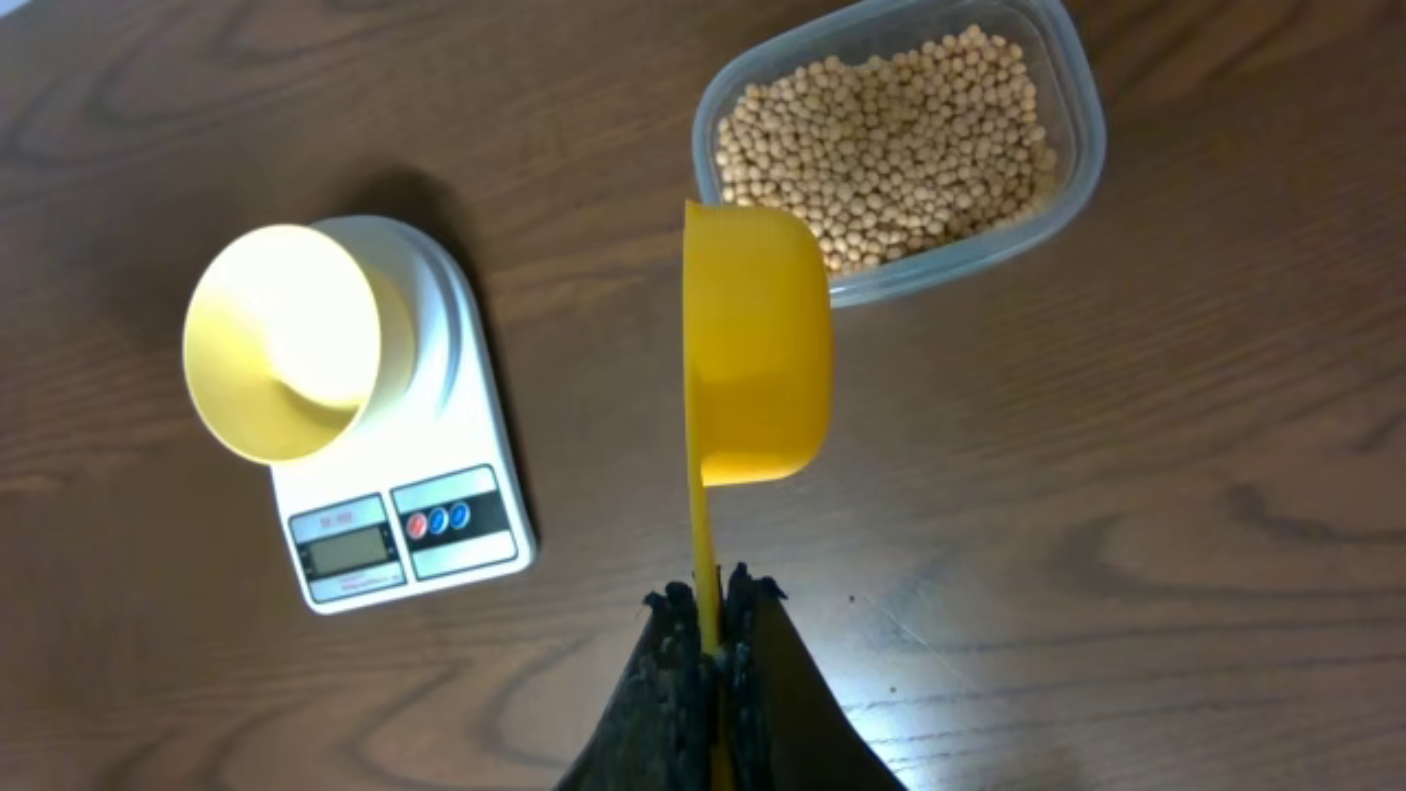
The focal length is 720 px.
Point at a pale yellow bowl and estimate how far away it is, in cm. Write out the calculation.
Pixel: (299, 337)
Endpoints: (230, 247), (348, 432)
Size in the image = √((348 - 230)² + (432 - 247)²) = 219 px
True size ≈ 10.9 cm
Depth = focal length · true size / size in the image = 720 · 10.9 / 219 = 35.8 cm
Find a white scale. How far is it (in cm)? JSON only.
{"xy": [403, 515], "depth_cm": 40.5}
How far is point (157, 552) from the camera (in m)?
0.473
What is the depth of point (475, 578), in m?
0.399
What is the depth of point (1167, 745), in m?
0.326
